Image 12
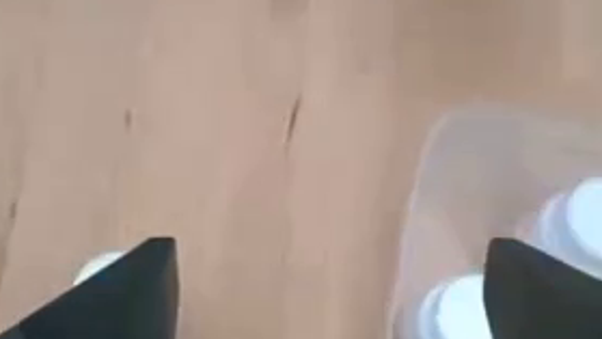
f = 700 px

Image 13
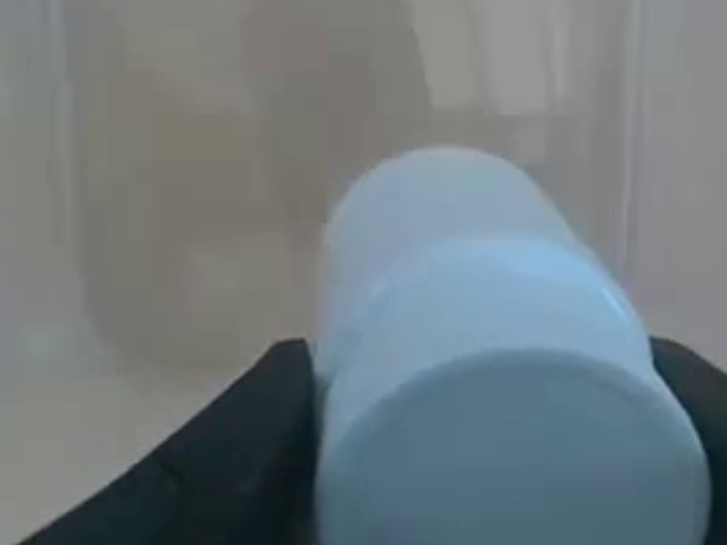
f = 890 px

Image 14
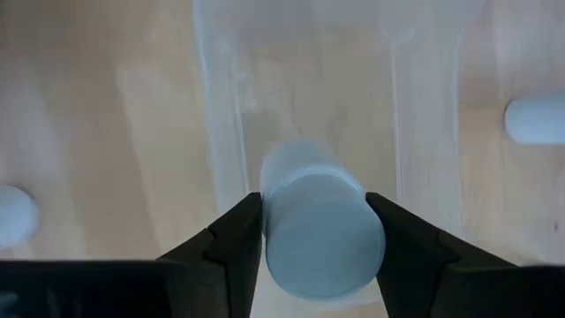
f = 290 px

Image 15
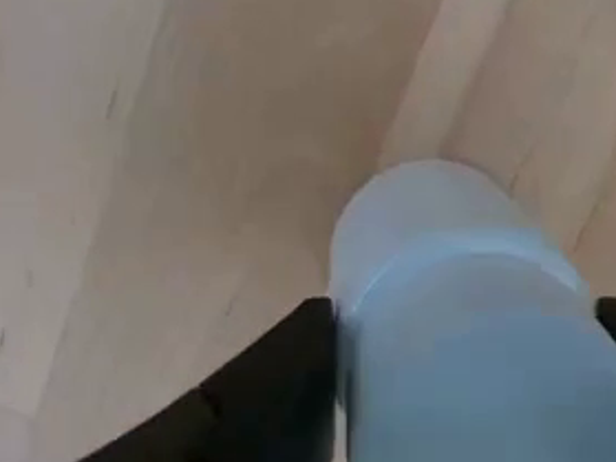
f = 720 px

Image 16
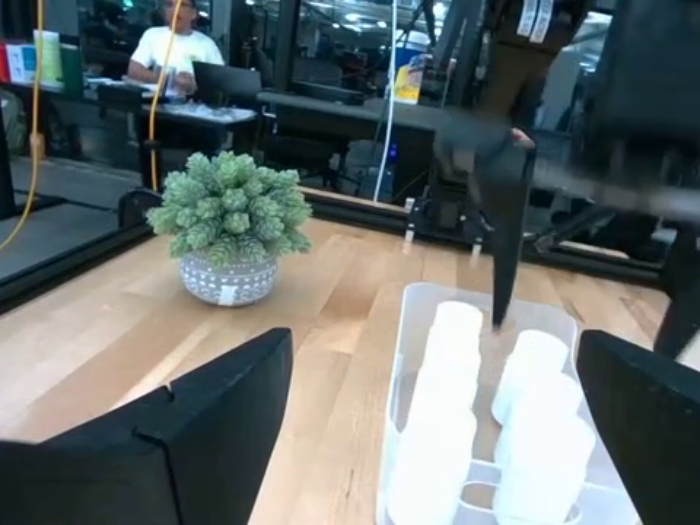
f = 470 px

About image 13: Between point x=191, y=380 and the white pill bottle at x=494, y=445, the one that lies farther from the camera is point x=191, y=380.
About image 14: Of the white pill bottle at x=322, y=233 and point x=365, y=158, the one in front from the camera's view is the white pill bottle at x=322, y=233.
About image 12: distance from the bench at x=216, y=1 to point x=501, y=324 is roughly 32 centimeters
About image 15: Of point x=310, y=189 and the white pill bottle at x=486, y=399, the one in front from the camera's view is the white pill bottle at x=486, y=399.
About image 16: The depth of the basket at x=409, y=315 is 40 centimeters.
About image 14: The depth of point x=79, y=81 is 19 centimeters.
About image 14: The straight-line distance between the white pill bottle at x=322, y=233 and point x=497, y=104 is 22 centimeters.
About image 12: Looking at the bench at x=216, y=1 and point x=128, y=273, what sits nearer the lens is point x=128, y=273.
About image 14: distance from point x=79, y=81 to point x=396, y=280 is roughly 22 centimeters
